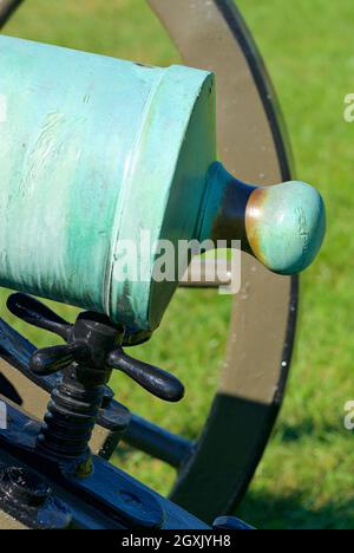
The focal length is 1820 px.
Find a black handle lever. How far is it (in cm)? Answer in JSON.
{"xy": [148, 376], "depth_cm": 191.6}
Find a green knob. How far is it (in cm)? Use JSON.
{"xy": [266, 220], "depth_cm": 185.0}
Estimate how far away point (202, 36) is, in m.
2.519
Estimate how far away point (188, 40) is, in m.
2.539
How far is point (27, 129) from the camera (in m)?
1.790
